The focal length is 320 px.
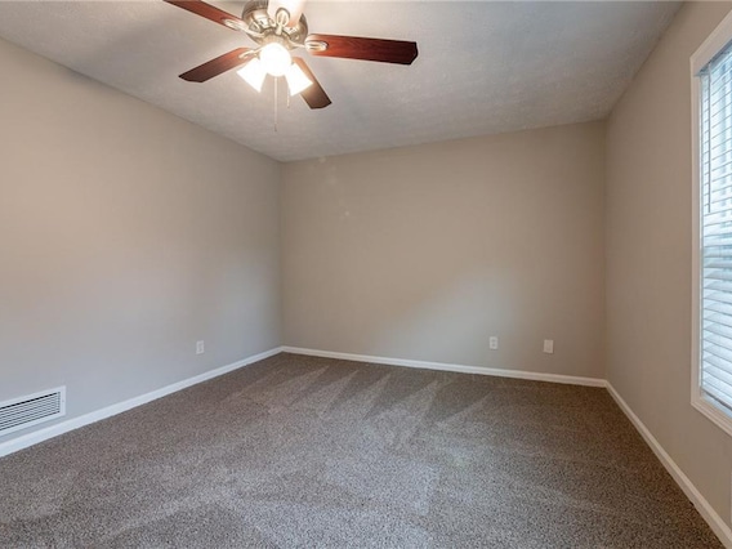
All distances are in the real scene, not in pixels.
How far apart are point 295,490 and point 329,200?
121 inches

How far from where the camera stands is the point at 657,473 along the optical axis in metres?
1.70

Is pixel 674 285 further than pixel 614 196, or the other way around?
pixel 614 196

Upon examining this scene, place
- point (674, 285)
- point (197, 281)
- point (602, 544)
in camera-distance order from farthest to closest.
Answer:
point (197, 281), point (674, 285), point (602, 544)

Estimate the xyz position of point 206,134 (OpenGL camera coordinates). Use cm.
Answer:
(-158, 138, -320)

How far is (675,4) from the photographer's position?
5.20ft

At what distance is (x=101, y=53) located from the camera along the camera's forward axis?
2040 millimetres

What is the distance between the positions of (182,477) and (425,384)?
205cm

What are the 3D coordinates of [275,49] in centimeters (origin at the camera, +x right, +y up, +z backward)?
(-42, 103, -148)

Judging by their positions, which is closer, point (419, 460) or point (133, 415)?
point (419, 460)

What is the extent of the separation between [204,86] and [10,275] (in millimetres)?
1742

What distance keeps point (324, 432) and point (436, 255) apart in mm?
2088

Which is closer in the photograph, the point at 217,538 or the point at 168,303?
the point at 217,538

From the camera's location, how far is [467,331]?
132 inches

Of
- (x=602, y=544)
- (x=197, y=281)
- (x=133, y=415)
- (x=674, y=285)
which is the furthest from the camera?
(x=197, y=281)

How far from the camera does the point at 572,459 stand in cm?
186

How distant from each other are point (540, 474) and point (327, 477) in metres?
1.16

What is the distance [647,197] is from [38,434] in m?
4.16

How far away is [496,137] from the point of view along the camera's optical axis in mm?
3222

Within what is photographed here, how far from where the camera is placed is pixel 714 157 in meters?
1.38

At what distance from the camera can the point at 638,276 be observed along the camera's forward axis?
7.01 ft

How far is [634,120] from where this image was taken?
7.24 ft

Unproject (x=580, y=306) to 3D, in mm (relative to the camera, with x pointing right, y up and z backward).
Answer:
(2028, -298, -3004)
